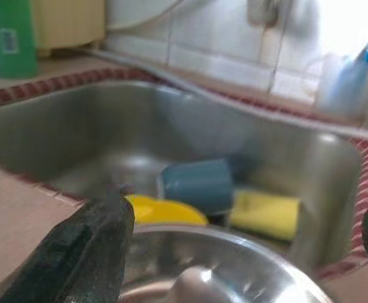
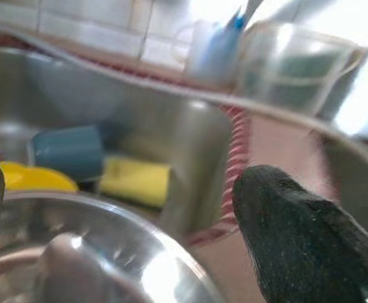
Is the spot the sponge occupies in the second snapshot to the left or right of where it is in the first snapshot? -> left
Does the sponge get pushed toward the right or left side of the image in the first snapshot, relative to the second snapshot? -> right
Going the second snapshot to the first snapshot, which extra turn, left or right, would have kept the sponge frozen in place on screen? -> right
